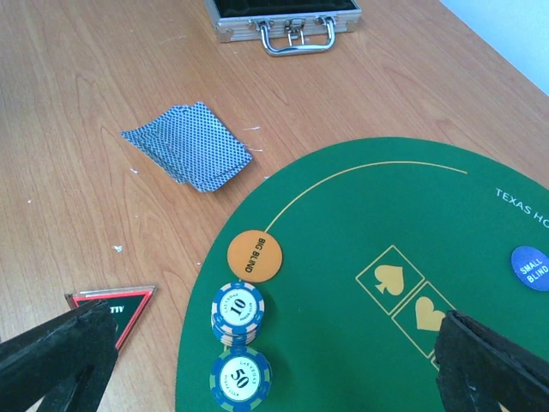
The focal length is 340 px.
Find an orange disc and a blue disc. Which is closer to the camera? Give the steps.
Orange disc: pixel (254, 253), depth ≈ 30.1 cm
Blue disc: pixel (528, 262), depth ≈ 33.5 cm
Depths: 30.1 < 33.5
Closer: orange disc
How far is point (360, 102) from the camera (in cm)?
42.3
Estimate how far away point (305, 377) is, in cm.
26.1
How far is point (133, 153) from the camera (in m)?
0.34
